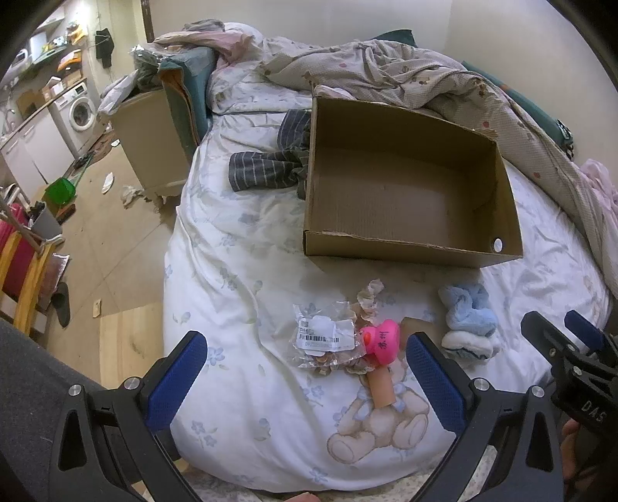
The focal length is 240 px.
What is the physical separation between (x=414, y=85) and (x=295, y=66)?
1.305 feet

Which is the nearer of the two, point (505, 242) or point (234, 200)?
point (505, 242)

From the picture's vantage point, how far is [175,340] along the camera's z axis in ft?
0.77

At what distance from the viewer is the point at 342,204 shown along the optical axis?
323 millimetres

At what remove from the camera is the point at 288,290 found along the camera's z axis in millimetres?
271

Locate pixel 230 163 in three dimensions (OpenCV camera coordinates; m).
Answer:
(-0.132, -0.174, 0.375)

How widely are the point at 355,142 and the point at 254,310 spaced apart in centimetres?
27.9

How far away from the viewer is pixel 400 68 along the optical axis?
0.57 meters

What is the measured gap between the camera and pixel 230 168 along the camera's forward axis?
14.65 inches

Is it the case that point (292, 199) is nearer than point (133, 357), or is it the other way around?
point (292, 199)

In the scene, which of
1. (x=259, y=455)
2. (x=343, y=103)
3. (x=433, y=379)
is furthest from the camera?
(x=343, y=103)

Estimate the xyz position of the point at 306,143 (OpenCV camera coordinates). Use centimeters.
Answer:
(-0.1, -21.9, 39.8)

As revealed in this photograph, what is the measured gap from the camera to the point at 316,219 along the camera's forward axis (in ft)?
1.04

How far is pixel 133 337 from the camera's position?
0.54 meters

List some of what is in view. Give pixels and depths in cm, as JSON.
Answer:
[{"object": "white barcode label", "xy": [326, 338], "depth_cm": 21.3}, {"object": "tan stem", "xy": [381, 388], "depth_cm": 20.7}]

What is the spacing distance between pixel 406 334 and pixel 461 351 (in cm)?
6.9

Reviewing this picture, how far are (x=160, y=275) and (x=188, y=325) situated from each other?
28.07 inches

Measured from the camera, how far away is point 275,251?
298 mm
